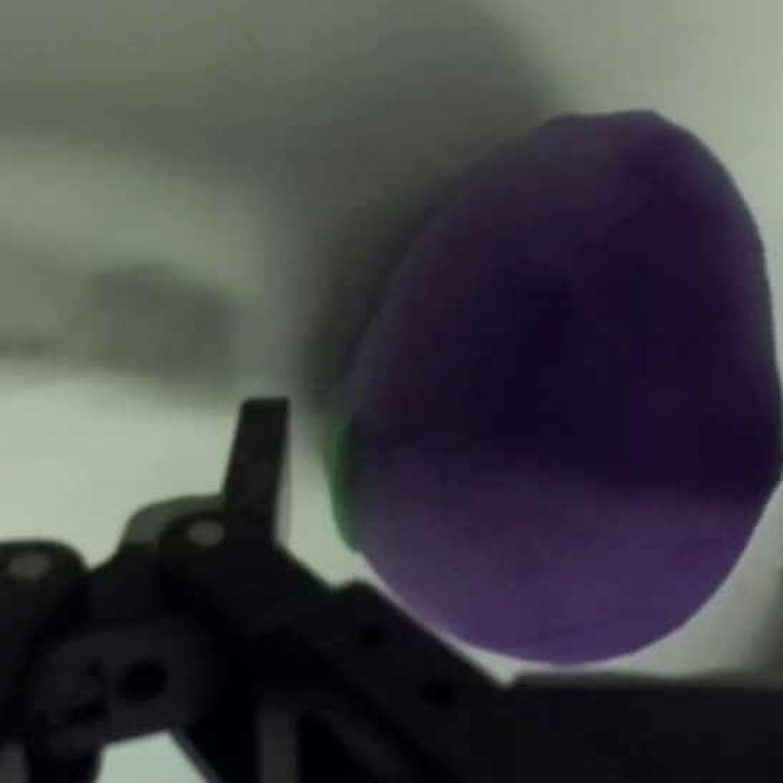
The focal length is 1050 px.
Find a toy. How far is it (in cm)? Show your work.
Pixel: (560, 551)
Edge pixels: (386, 296), (777, 485)
Size in the image = √((777 - 386)² + (485 - 296)²) = 434 px
Physical size ≈ 5.7 cm
Depth = focal length · physical size / size in the image = 1050 · 5.7 / 434 = 13.8 cm
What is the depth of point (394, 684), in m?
0.087
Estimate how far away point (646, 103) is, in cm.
18.9
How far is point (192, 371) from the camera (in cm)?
17.1
